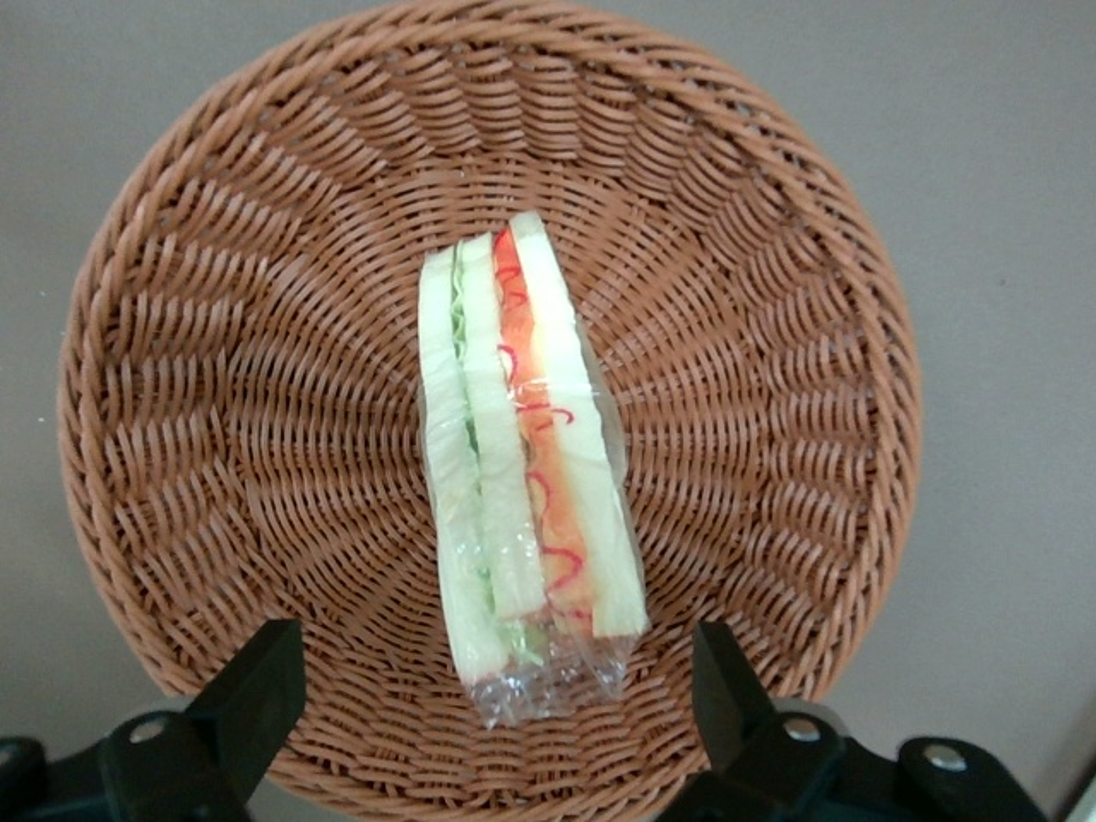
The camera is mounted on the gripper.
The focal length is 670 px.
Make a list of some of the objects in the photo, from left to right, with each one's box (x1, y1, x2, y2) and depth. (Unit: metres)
- brown wicker basket: [58, 0, 920, 820], 0.266 m
- wrapped sandwich: [418, 212, 647, 724], 0.159 m

